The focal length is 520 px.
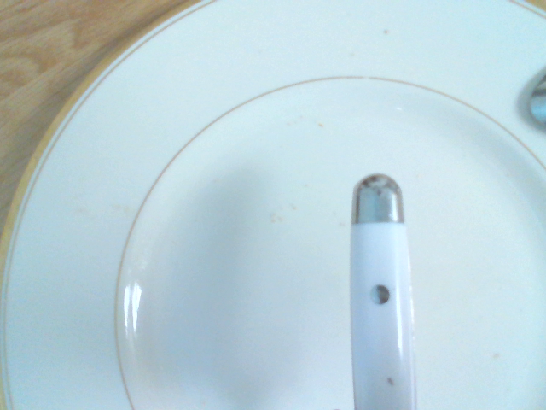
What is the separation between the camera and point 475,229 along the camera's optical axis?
20.0 centimetres

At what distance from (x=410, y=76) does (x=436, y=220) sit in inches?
2.23

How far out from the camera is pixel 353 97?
0.206m

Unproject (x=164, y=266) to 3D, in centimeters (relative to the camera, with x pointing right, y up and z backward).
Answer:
(-4.3, -2.4, -20.4)

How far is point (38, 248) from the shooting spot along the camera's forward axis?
0.634ft

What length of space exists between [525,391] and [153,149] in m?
0.165

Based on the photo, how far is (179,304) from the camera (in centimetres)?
20.2

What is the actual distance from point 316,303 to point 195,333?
0.158 feet

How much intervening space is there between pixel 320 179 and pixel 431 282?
0.058 meters

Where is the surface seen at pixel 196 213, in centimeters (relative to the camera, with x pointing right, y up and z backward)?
(-3.0, -0.3, -20.7)

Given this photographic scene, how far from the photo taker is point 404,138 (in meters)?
0.206

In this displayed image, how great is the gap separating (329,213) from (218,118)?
0.058 m

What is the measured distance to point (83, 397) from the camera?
0.617 ft

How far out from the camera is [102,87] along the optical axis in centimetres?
20.0

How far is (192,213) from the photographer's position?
0.680ft

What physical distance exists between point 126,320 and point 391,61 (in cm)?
14.2

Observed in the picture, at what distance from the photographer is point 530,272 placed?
197 mm

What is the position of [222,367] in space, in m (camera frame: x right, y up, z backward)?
(-0.019, -0.062, -0.198)
